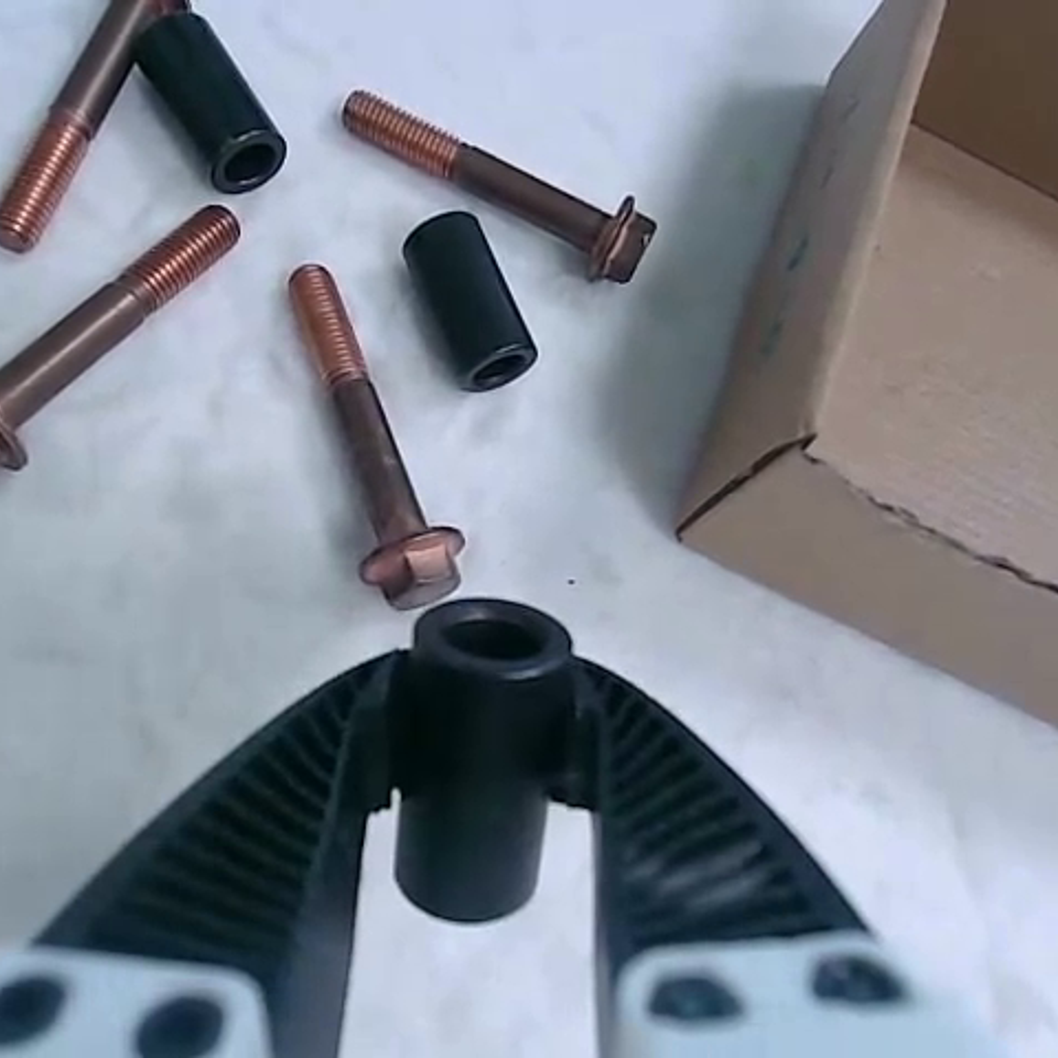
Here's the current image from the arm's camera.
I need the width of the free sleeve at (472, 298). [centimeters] The free sleeve at (472, 298) has a width of 1.7 centimeters.
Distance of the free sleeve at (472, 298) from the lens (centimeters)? The image puts the free sleeve at (472, 298) at a depth of 20.3 centimeters.
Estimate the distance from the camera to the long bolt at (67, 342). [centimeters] The distance between the camera and the long bolt at (67, 342) comes out to 18.3 centimeters.
